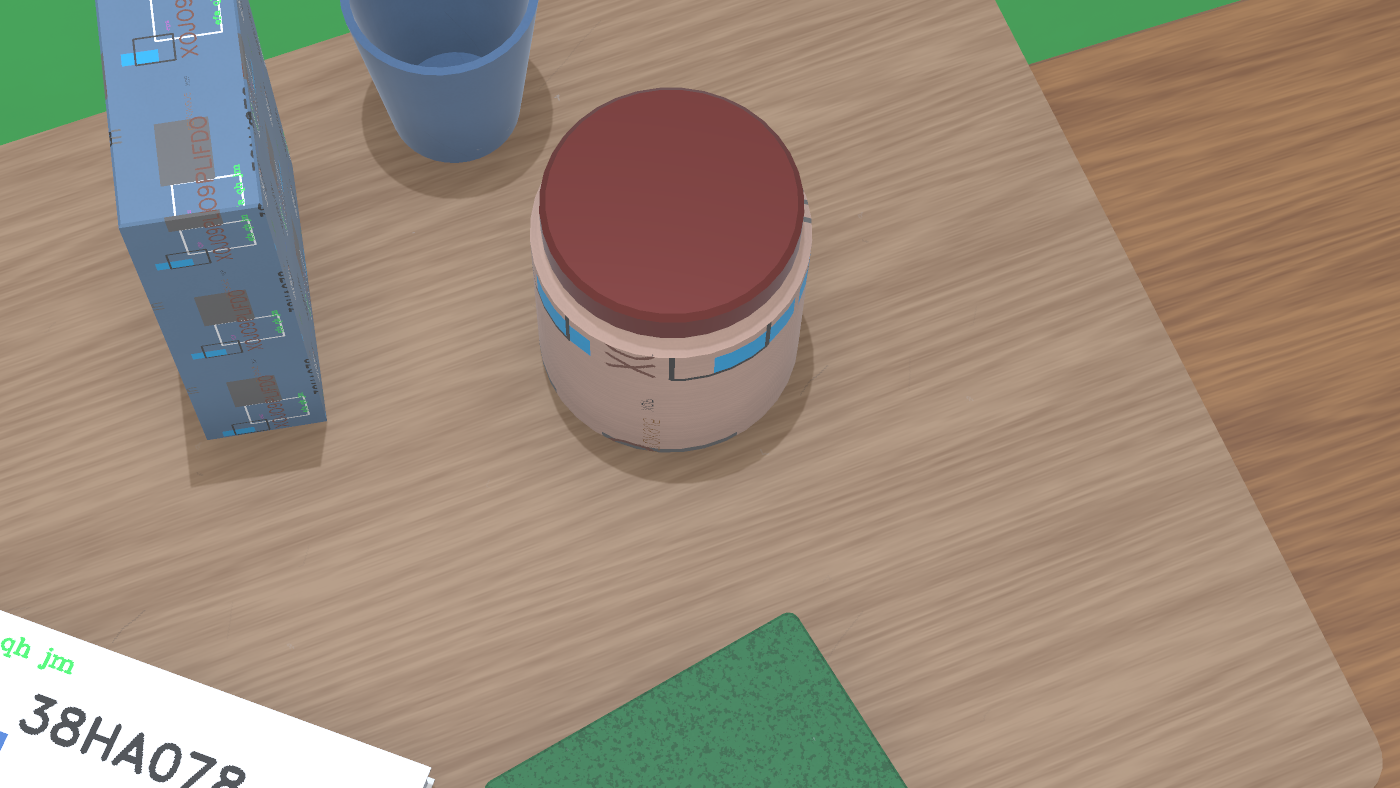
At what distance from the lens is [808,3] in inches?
35.99

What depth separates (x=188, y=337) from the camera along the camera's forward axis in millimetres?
768

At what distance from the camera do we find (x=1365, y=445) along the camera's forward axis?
0.850 m

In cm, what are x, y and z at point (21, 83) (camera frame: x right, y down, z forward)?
(-35.6, -16.3, 131.8)

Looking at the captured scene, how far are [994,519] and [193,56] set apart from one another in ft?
0.994

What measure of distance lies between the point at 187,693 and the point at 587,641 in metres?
0.128

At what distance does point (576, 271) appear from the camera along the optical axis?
0.755 metres

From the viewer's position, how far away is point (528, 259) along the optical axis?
34.26 inches

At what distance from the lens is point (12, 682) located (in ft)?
2.593

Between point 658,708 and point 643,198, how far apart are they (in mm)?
156

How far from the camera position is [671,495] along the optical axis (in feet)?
2.744

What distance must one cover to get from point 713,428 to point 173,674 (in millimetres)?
190

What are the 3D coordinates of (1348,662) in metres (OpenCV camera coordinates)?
(0.212, 0.088, 0.820)

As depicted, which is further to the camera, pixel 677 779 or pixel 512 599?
pixel 512 599

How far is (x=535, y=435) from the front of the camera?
84.4cm

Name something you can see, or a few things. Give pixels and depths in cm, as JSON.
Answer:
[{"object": "cup", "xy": [450, 96], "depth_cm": 82.8}, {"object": "jar", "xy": [670, 268], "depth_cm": 75.6}]

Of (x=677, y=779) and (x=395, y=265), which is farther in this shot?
(x=395, y=265)

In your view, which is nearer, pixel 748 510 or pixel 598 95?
pixel 748 510
